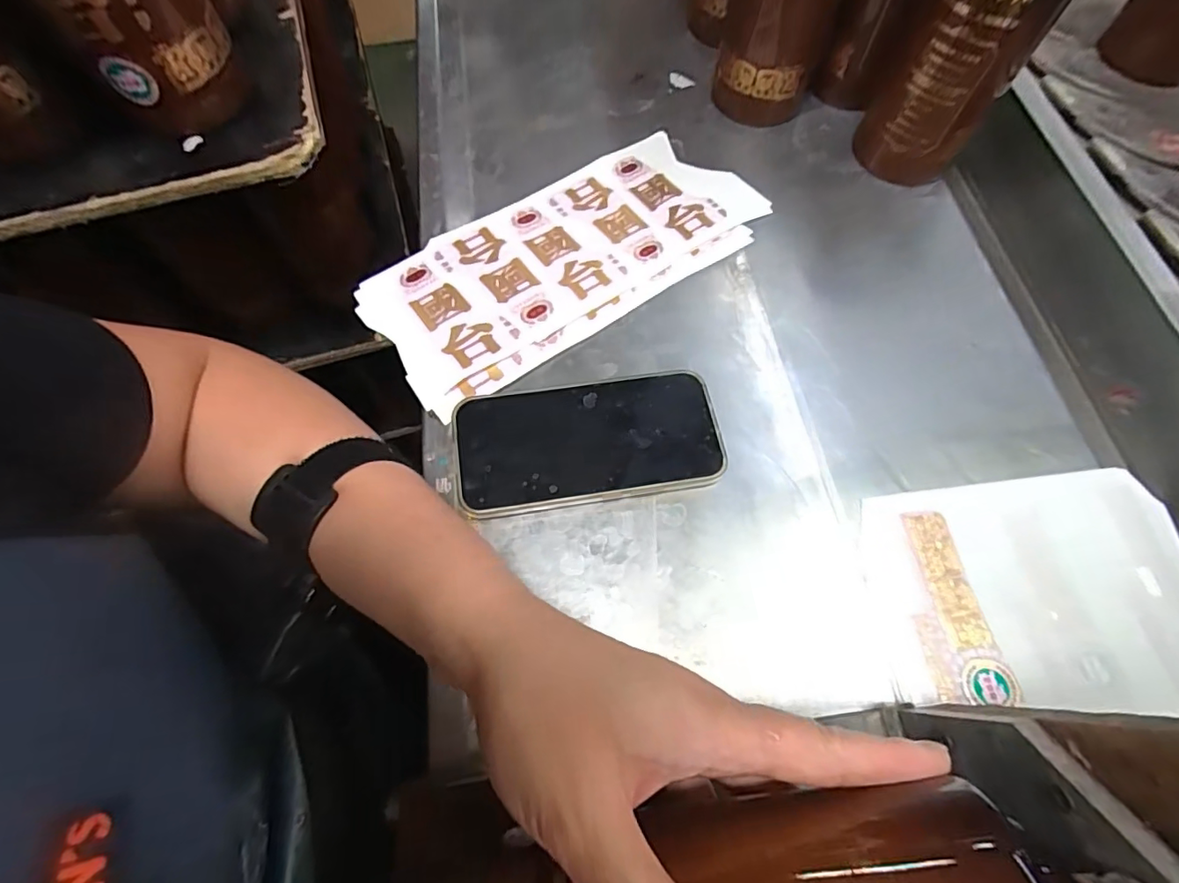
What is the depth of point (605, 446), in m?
0.321
